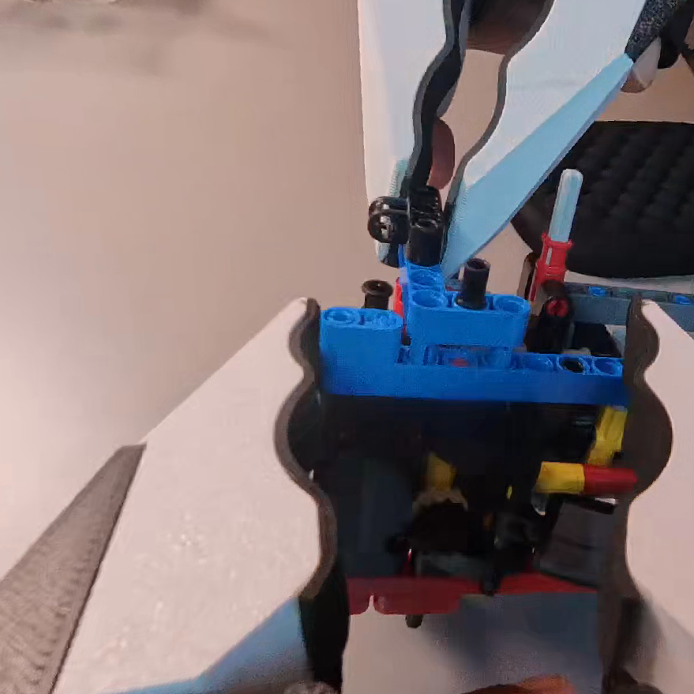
Question: Which is nearer to us in this shot, the point at (305, 346) or the point at (174, 529)?
[A] the point at (305, 346)
[B] the point at (174, 529)
Answer: B

Question: Distance from camera: which is greater, the point at (320, 120) or the point at (45, 458)?
[A] the point at (45, 458)
[B] the point at (320, 120)
Answer: B

Question: Give me the range from the camera to the point at (221, 684).
[A] 2.6 inches
[B] 1.8 inches
[C] 1.2 inches
Answer: A

Question: Compute the depth of the point at (103, 306) in camera coordinates.
[A] 11.3 inches
[B] 5.2 inches
[C] 24.8 inches
Answer: A

Question: Looking at this photo, what's the depth of the point at (623, 68)?
[A] 2.5 inches
[B] 5.1 inches
Answer: B

